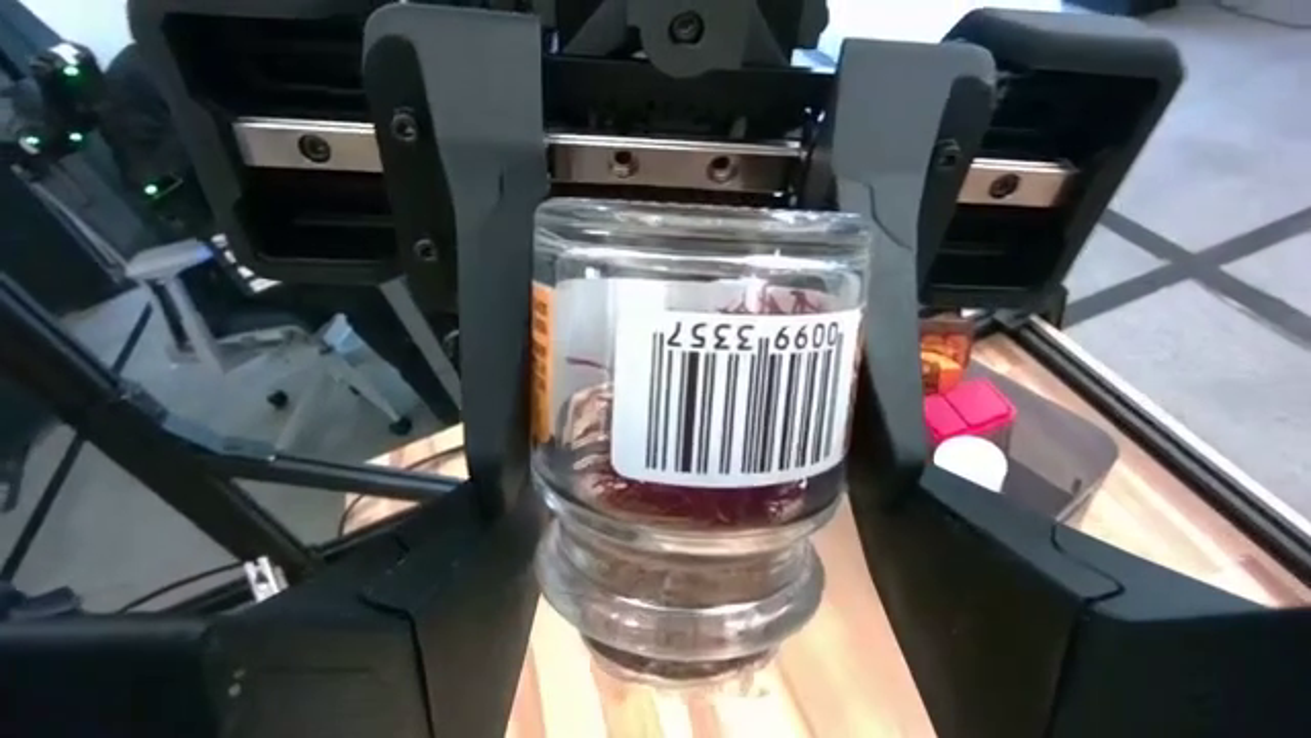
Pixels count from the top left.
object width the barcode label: 0.8 inches
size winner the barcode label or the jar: the jar
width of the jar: 1.5 inches
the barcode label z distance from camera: 2.9 inches
